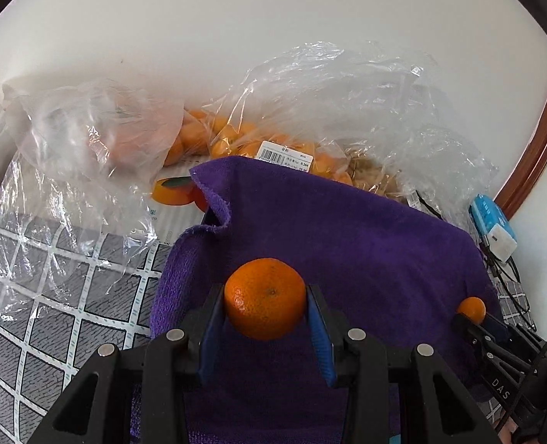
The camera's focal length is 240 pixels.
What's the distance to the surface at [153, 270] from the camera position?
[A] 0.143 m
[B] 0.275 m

[A]

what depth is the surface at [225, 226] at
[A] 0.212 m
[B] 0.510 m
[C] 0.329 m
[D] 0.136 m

[D]

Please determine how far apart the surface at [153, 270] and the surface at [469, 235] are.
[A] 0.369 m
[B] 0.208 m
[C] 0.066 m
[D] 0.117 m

[A]

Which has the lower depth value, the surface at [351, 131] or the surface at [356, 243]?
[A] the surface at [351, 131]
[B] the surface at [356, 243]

[B]

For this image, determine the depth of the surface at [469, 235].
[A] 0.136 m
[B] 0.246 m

[B]

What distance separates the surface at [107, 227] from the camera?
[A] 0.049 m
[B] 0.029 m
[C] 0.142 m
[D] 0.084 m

[C]

